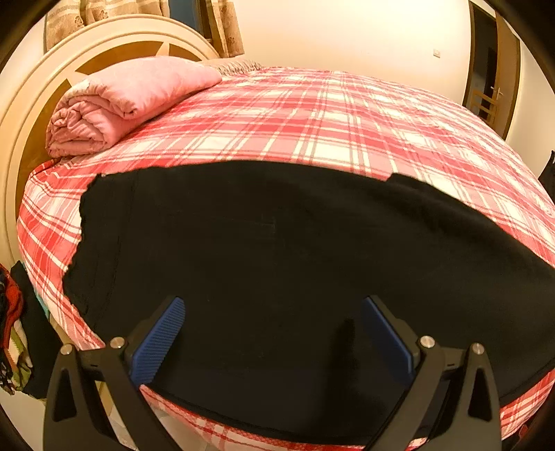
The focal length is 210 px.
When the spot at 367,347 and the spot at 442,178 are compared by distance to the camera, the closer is the spot at 367,347.
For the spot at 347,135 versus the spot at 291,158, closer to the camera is the spot at 291,158.
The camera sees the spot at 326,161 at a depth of 23 cm.
